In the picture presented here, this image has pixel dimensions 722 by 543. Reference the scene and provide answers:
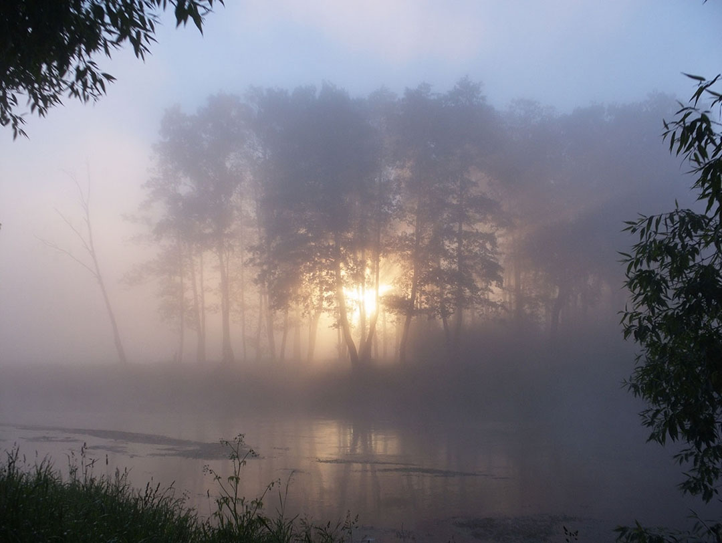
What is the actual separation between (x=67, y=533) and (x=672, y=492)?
12.1 metres

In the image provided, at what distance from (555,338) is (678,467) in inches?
712

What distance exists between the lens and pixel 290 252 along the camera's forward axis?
26203 millimetres

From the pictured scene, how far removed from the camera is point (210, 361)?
105 ft

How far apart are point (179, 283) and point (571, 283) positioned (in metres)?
24.3

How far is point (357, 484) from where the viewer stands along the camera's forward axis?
36.8 feet

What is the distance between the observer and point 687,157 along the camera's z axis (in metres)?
4.28

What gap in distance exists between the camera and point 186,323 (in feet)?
112

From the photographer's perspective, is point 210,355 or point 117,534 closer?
point 117,534

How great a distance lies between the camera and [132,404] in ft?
75.8

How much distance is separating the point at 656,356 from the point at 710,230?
1786mm

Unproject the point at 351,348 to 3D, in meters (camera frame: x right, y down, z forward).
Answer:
(-0.48, 3.85, 26.34)

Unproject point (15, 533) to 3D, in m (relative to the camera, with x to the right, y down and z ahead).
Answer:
(-2.63, 1.99, 4.02)

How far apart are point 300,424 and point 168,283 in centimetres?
1825

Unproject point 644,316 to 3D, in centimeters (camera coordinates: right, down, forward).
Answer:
(322, 51, 600)

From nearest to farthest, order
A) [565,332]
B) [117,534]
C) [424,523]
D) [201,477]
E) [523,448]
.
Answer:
[117,534], [424,523], [201,477], [523,448], [565,332]

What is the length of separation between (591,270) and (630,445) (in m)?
17.0

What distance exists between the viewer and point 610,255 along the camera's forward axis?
31656 millimetres

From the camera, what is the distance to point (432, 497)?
34.8 feet

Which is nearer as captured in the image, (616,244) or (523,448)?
(523,448)

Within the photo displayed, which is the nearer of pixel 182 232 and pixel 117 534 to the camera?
pixel 117 534

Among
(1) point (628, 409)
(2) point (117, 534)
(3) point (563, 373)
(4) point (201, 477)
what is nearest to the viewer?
(2) point (117, 534)

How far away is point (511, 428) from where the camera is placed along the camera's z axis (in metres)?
18.7
